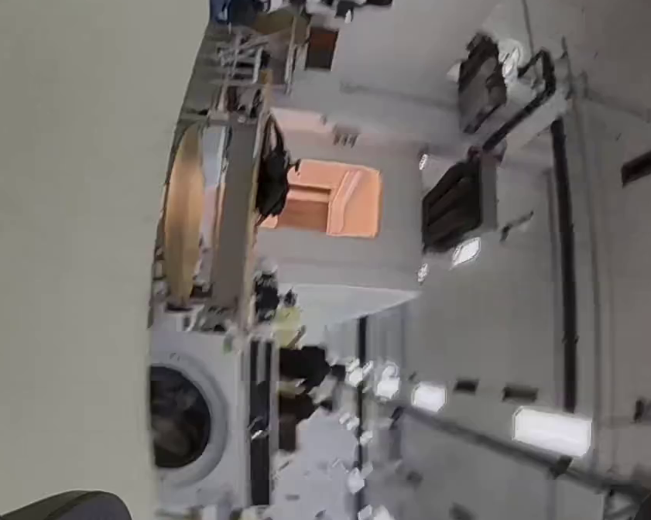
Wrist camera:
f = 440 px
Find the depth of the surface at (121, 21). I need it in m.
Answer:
0.50 metres
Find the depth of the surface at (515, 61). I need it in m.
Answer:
5.39 metres
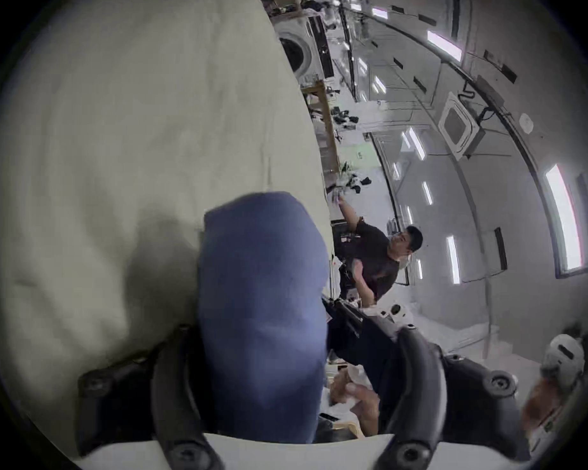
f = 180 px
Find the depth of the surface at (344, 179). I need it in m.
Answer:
4.20 metres
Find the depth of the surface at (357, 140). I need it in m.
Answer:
5.97 metres
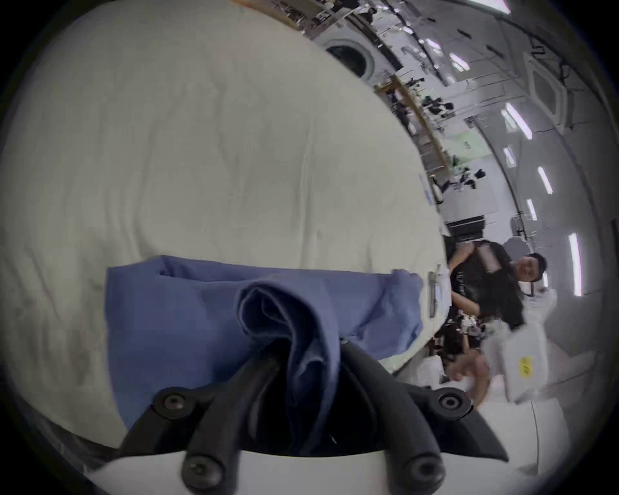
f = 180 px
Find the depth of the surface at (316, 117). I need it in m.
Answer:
0.27 metres
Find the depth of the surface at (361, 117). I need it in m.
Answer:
0.43 metres
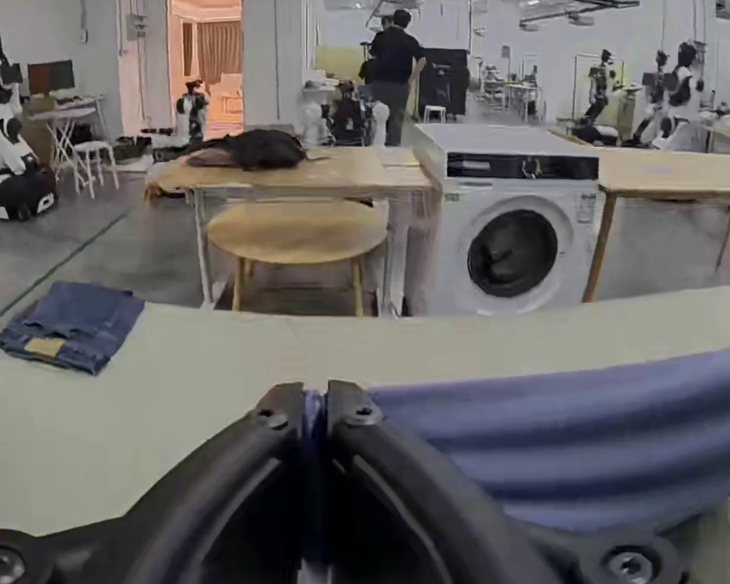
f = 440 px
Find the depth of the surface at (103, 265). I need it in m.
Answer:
2.26 metres
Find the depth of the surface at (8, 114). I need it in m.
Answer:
2.41 metres
